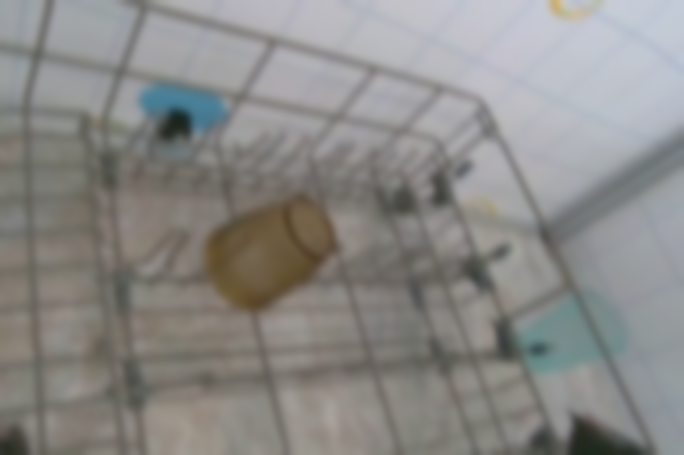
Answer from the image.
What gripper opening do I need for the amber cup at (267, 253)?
6.3 centimetres
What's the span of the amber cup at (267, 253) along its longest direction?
9.6 centimetres
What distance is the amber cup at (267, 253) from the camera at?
37.0 centimetres
